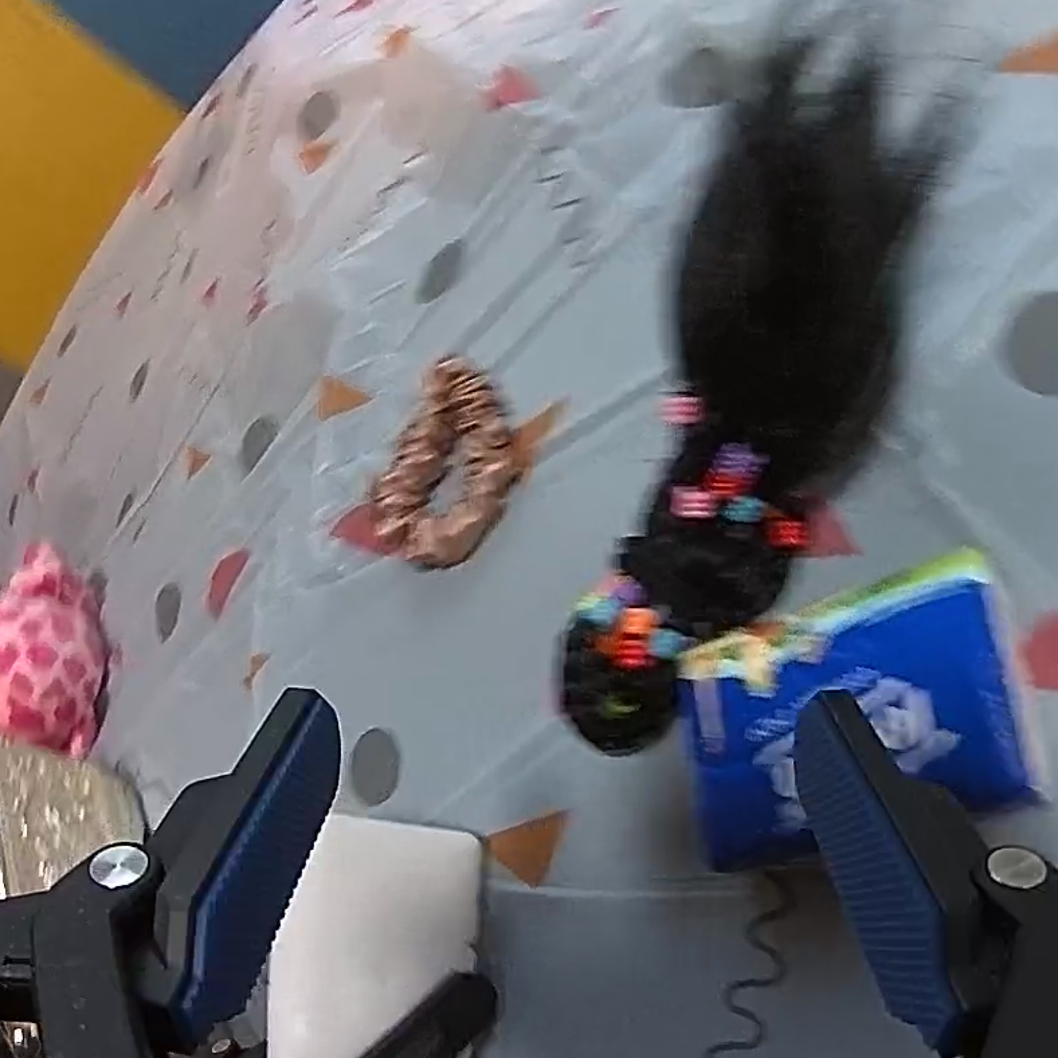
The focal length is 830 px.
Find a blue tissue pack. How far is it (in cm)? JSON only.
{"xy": [915, 645], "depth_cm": 15.3}
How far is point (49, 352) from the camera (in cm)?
70.3
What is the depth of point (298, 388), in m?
0.39
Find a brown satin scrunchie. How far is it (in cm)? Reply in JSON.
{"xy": [459, 420], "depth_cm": 29.4}
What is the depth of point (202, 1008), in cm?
6.2
